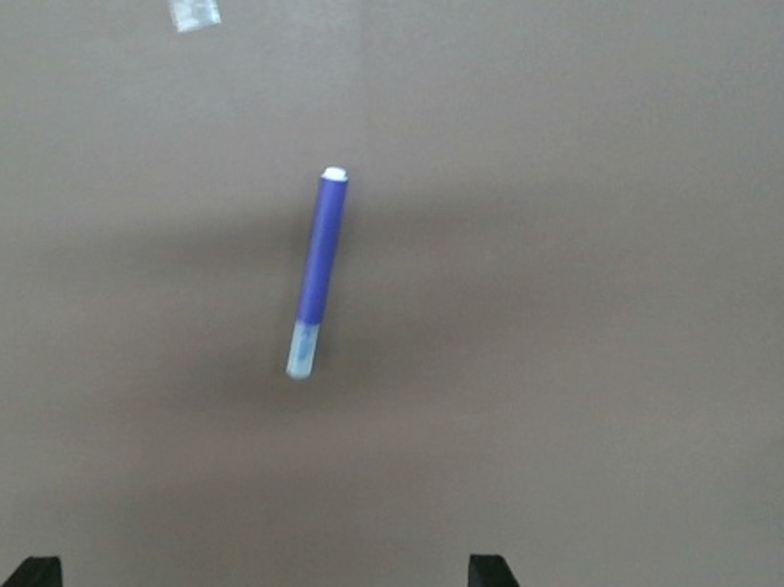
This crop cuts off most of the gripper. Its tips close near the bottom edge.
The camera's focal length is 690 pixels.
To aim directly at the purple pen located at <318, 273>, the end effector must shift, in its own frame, up.
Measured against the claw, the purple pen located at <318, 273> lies right.
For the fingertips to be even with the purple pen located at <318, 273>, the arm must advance 26.3 cm.
